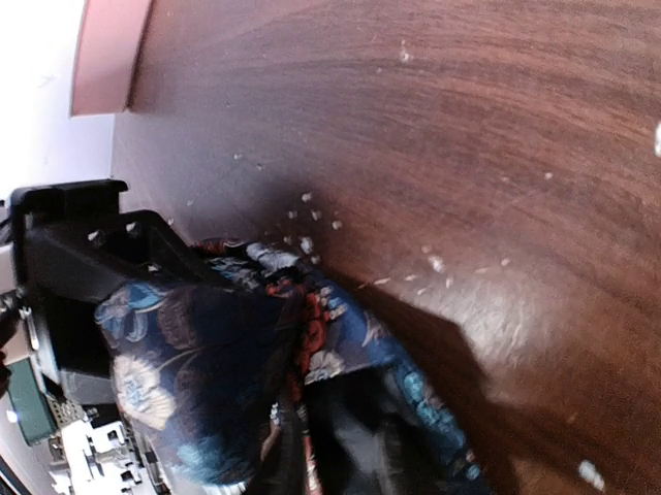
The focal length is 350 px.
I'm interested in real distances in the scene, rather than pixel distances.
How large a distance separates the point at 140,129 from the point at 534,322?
386mm

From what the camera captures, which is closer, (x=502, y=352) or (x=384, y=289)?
(x=502, y=352)

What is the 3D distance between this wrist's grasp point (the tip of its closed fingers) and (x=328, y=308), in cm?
3.7

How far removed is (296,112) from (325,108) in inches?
0.61

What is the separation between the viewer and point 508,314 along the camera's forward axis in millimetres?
65

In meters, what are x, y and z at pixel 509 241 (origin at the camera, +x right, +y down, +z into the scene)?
(0.035, -0.001, 0.064)

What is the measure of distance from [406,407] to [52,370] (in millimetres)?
141

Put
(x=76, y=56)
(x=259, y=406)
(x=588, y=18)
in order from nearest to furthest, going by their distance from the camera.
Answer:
1. (x=588, y=18)
2. (x=259, y=406)
3. (x=76, y=56)

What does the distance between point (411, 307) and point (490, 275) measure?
2.3 cm

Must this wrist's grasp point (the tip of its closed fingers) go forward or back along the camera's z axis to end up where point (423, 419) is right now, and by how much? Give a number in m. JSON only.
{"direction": "back", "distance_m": 0.020}

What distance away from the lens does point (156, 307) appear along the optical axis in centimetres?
7.8

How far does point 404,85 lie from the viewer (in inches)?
3.12

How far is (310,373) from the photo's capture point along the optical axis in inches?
3.83

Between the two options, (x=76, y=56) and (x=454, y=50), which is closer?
(x=454, y=50)

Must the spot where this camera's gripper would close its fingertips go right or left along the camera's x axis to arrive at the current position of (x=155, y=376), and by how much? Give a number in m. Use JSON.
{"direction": "left", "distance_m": 0.047}

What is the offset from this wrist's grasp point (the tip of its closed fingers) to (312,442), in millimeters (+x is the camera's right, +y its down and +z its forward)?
(-9, 7, 6)

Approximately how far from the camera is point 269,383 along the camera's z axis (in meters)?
0.093

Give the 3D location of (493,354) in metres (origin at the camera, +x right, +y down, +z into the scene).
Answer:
(0.034, 0.024, 0.069)

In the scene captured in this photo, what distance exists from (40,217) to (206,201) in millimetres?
90

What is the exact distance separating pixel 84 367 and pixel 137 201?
27.7 centimetres

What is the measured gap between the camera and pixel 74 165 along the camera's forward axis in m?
0.576

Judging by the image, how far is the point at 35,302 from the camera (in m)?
0.101

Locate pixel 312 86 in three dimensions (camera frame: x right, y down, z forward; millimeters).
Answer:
(-8, -51, 105)

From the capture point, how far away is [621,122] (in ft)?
0.146

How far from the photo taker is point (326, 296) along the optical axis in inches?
3.83

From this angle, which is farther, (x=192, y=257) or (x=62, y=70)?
(x=62, y=70)

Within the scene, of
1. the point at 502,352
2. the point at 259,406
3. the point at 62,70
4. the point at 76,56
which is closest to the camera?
the point at 502,352
